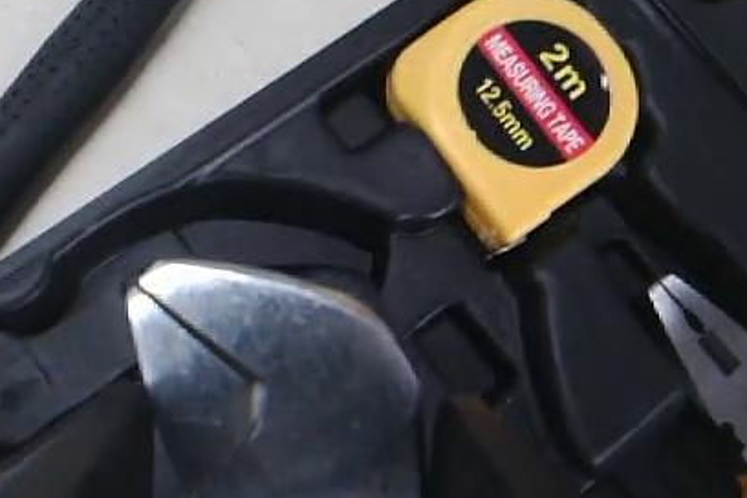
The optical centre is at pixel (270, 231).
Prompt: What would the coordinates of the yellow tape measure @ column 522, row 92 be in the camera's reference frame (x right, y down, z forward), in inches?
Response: 2.7, -1.5, 9.7

